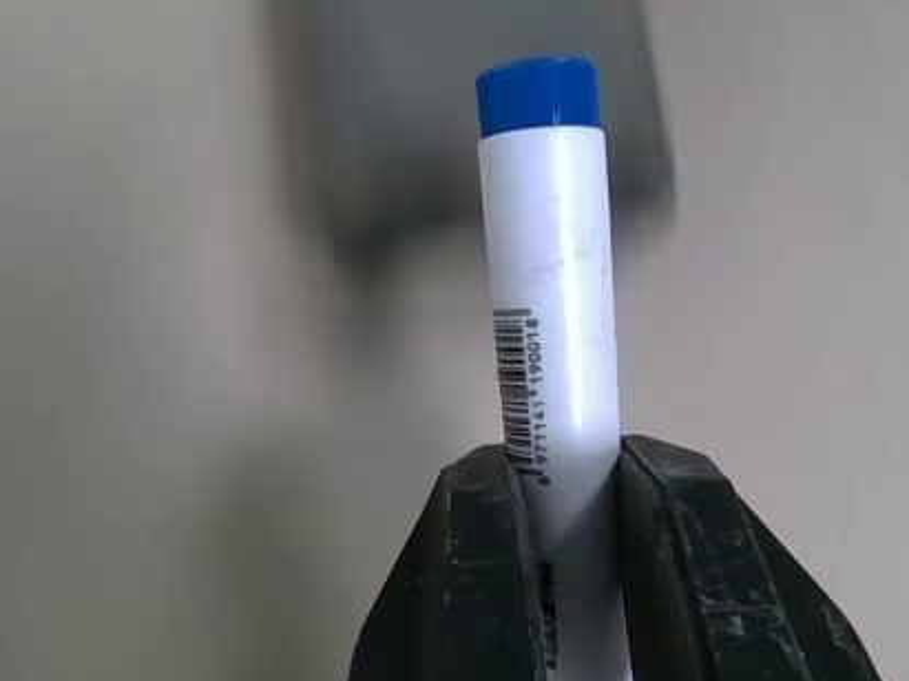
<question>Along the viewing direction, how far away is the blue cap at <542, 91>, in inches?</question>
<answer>3.5</answer>
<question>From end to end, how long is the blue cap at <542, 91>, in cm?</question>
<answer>1.2</answer>
